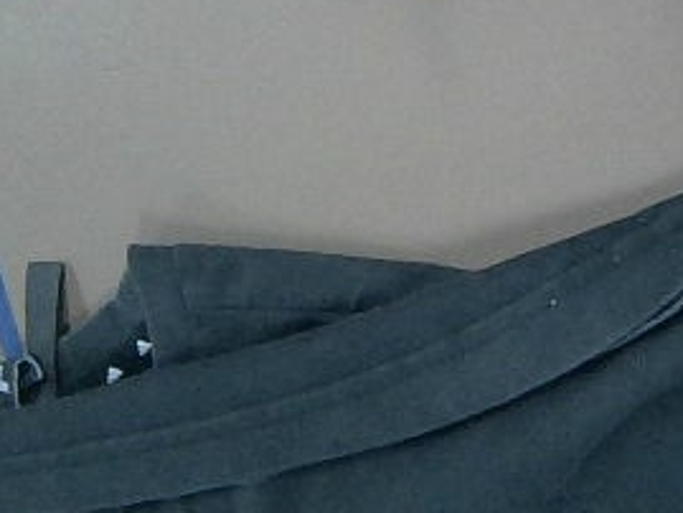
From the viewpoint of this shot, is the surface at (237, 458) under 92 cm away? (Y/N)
Y.
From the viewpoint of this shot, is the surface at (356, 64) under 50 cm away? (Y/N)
Y.
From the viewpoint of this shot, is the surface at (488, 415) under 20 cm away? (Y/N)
N.
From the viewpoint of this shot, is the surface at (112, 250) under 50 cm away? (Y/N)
Y.
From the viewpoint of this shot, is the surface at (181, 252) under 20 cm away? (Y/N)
N.
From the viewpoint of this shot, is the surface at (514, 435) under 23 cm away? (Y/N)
N.
